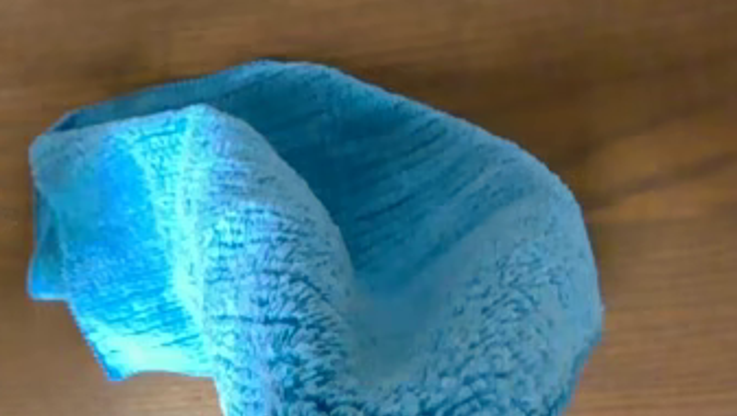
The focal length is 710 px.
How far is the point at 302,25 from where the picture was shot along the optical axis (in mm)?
332

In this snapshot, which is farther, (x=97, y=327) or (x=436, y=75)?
(x=436, y=75)

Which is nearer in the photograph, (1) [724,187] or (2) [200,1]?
(1) [724,187]

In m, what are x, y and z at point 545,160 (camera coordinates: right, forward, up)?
(0.073, 0.306, 0.020)

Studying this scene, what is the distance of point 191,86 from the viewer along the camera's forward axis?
1.063 feet

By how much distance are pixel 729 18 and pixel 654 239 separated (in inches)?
3.92

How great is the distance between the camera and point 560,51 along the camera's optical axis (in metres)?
0.316

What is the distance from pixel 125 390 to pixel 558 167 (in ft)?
0.695

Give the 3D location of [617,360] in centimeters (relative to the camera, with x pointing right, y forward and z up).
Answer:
(9.8, 29.1, -6.0)

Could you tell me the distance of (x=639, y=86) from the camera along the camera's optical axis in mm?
310

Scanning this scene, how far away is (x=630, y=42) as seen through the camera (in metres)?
0.314

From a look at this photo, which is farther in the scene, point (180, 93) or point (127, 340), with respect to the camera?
point (180, 93)

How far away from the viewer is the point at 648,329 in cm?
29.2

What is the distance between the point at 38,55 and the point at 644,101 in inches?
11.23

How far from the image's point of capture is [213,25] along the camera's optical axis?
0.337 metres

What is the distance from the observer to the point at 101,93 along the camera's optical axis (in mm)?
336

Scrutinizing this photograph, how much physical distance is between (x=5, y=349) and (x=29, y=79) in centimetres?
13.3

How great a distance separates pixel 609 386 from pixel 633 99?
0.389 feet

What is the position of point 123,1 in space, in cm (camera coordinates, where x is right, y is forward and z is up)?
(-12.3, 34.4, 10.3)

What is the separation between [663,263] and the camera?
0.296 meters

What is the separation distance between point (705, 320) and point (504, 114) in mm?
114
